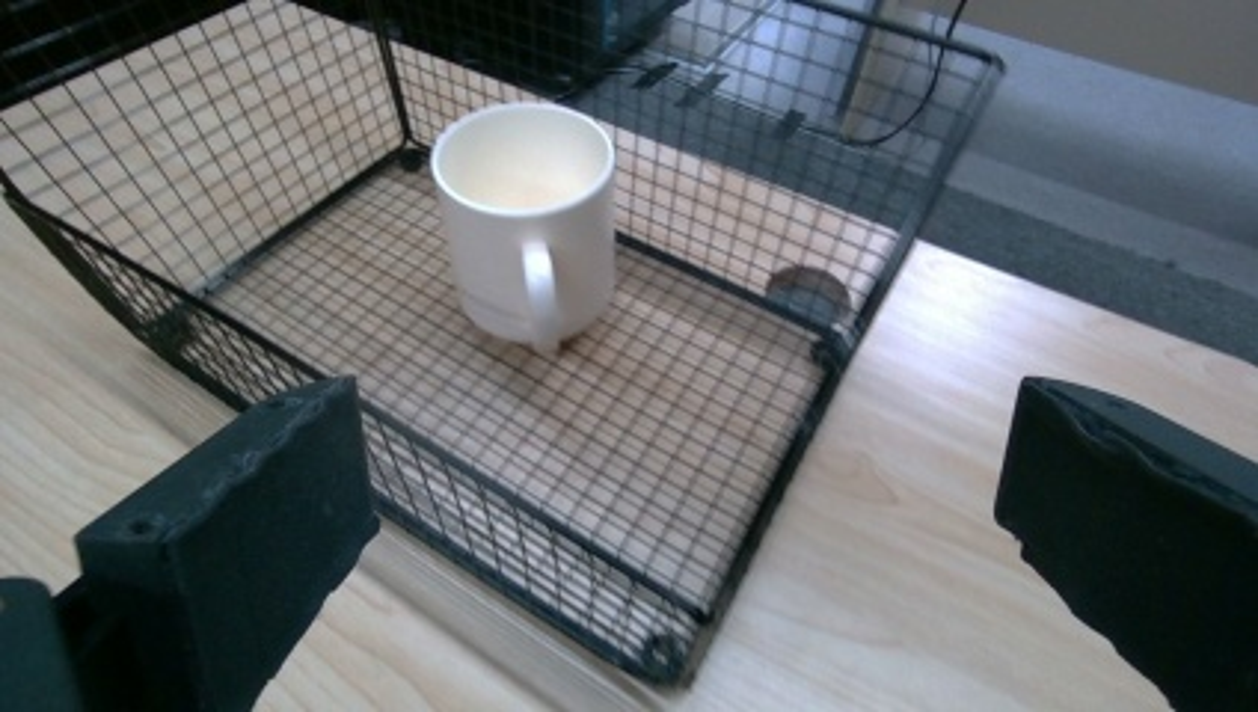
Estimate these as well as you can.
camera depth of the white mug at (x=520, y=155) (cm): 33
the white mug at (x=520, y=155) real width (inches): 3
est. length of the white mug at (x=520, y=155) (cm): 12
